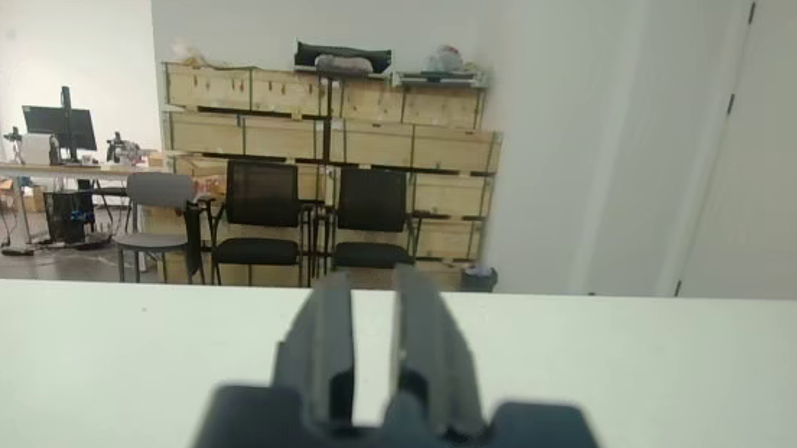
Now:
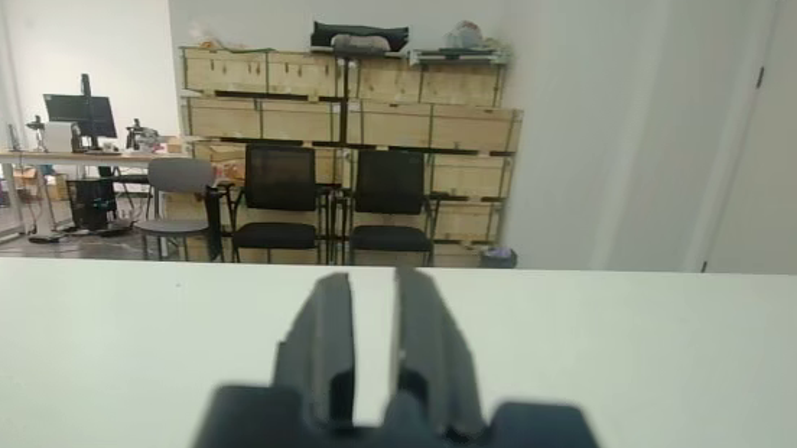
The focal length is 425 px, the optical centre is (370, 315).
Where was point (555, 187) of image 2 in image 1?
[534, 207]
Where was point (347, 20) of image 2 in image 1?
[329, 42]
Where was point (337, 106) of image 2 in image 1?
[320, 124]
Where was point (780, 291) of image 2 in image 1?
[754, 314]
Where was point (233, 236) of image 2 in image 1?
[213, 251]
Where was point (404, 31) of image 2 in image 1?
[387, 53]
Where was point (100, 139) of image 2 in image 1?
[79, 151]
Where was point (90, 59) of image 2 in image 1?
[70, 72]
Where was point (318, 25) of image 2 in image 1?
[302, 45]
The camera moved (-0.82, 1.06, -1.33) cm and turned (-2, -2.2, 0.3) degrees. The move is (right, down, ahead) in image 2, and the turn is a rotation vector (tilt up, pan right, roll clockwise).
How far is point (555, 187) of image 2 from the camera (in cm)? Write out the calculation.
Same point in image 1: (534, 207)
Lens distortion: small
With the camera's turn undone = (534, 207) rotated by (2, 2.2, -0.3) degrees = (554, 188)
Shift in x = 554 − 555 = -1 px, too small to triangulate
Depth ≈ 239.6 cm
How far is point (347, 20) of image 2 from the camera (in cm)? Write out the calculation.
Same point in image 1: (329, 42)
Lens distortion: small
With the camera's turn undone = (329, 42) rotated by (2, 2.2, -0.3) degrees = (343, 22)
Shift in x = 343 − 347 = -4 px, too small to triangulate
Depth ≈ 246.4 cm
